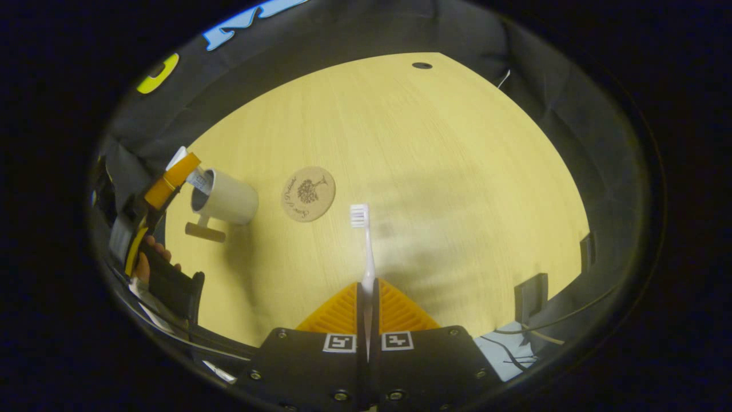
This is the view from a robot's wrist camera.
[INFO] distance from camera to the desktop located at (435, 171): 24.8 centimetres
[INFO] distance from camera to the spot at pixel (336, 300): 11.7 centimetres
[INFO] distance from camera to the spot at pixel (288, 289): 25.5 centimetres
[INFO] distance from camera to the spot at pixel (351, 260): 24.8 centimetres
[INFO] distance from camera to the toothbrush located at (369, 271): 15.1 centimetres
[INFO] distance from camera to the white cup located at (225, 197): 22.3 centimetres
